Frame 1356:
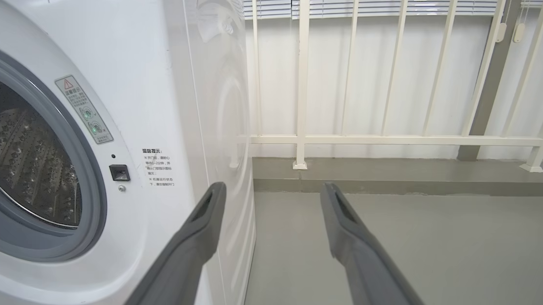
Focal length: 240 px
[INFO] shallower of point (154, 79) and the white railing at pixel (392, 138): Point (154, 79).
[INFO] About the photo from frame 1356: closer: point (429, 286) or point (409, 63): Point (429, 286).
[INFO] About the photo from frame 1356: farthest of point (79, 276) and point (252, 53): Point (252, 53).
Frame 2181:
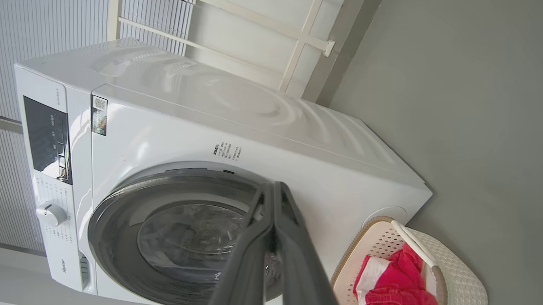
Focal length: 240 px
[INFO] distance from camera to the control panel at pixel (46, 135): 44.6 cm.
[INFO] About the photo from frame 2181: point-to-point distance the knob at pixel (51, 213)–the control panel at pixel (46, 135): 18.5 cm.
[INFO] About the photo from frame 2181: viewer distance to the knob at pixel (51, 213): 49.9 cm.
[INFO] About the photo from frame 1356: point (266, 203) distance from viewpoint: 115.1 cm.
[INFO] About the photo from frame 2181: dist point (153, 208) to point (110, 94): 23.6 cm.
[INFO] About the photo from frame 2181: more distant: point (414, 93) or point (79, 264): Point (414, 93).
